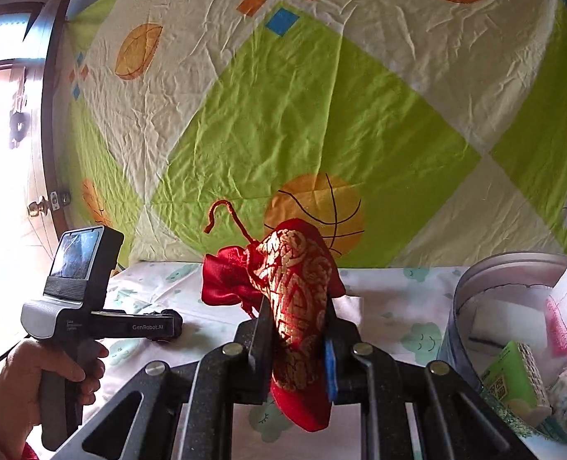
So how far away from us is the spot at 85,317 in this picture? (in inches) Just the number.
5.7

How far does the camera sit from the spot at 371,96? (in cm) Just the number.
26.8

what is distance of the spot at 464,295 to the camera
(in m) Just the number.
0.210

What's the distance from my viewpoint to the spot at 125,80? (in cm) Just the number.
37.0

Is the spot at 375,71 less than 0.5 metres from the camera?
Yes

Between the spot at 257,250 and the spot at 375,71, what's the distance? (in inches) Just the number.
10.9

